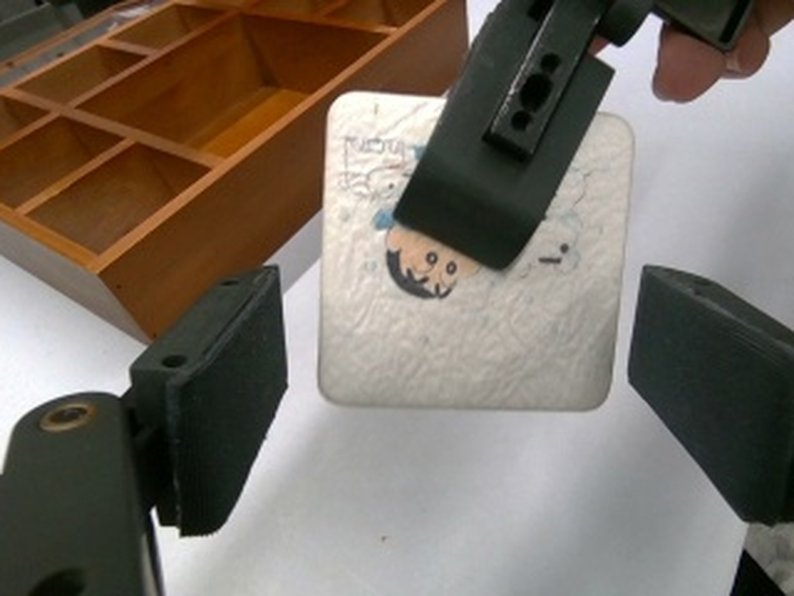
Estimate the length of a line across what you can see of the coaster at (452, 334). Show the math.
Physical span: about 5.7 cm
Edges: (324, 246), (621, 267)
Span in pixels = sqrt((621 - 324)^2 + (267 - 246)^2) = 298 px
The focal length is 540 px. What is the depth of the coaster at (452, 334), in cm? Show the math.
Depth = focal length * physical span / span in pixels = 540 * 5.7 / 298 = 10.3 cm
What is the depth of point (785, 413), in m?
0.064
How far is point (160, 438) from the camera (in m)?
0.062
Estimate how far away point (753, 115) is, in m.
0.285
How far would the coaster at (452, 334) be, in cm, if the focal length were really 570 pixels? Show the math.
Depth = focal length * physical span / span in pixels = 570 * 5.7 / 298 = 10.9 cm
